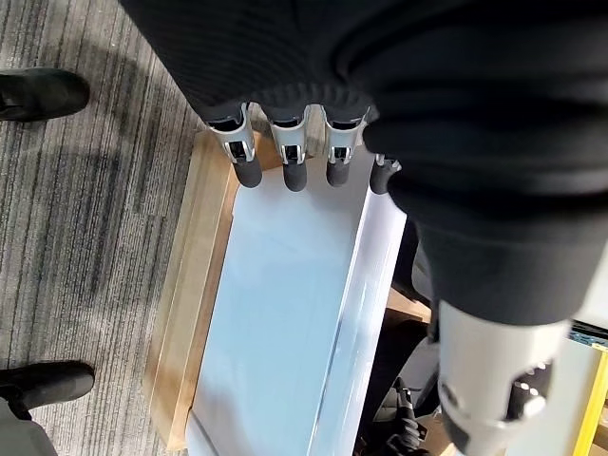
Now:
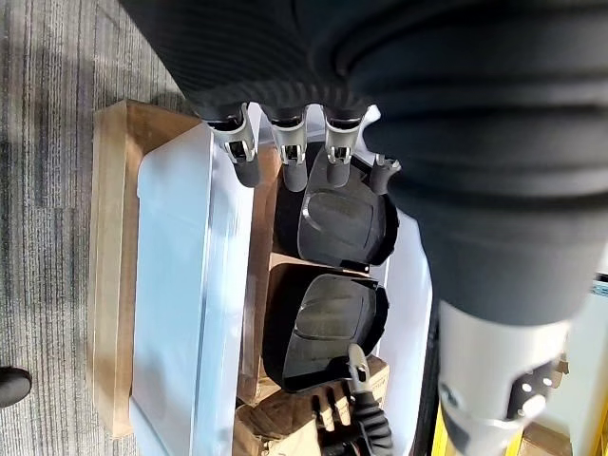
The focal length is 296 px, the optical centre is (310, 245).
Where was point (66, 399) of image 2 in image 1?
[120, 400]
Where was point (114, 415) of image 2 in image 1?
[172, 428]
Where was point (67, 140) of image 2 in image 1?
[170, 154]
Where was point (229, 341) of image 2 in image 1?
[355, 389]
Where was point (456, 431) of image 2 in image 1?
on the gripper
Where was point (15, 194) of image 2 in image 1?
[118, 198]
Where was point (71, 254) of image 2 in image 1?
[154, 258]
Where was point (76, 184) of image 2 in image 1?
[170, 195]
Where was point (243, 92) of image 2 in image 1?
on the gripper
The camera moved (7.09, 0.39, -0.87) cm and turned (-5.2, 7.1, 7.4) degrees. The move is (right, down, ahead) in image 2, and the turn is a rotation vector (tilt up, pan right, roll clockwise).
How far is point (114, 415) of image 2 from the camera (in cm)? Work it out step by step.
Same point in image 1: (172, 428)
Lens distortion: small
With the camera's turn undone = (172, 428) rotated by (5.2, -7.1, -7.4) degrees = (158, 421)
Parallax in x = 158 - 114 = 44 px
Pixels from centre = 158 - 310 = -152 px
Depth = (focal length * move right - pixels from centre * move ahead) / parallax = (296 * 7.09 - (-152) * (-0.87)) / 44 = (2098.64 - 132.24) / 44 = 1966.4 / 44 = 44.7 cm
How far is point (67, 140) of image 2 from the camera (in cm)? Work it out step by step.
Same point in image 1: (170, 154)
Lens distortion: small
With the camera's turn undone = (170, 154) rotated by (5.2, -7.1, -7.4) degrees = (103, 139)
Parallax in x = 103 - 67 = 36 px
Pixels from centre = 103 - 310 = -207 px
Depth = (focal length * move right - pixels from centre * move ahead) / parallax = (296 * 7.09 - (-207) * (-0.87)) / 36 = (2098.64 - 180.09) / 36 = 1918.55 / 36 = 53.3 cm
